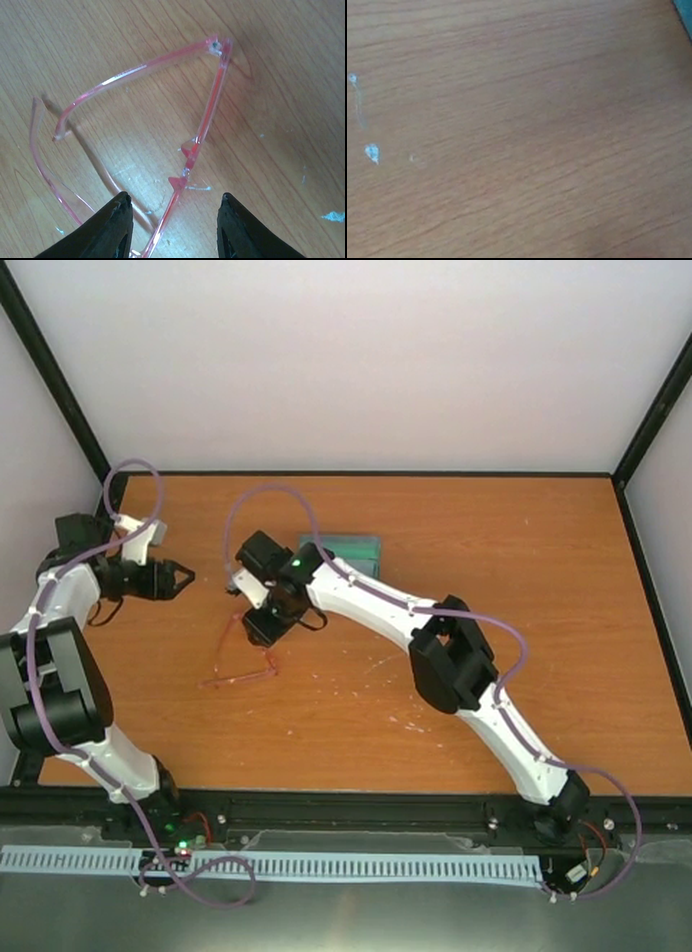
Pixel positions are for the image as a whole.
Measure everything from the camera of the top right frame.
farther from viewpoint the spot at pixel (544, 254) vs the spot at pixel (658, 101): the spot at pixel (658, 101)
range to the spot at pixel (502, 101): 244 mm
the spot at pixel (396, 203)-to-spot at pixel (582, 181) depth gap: 32 mm
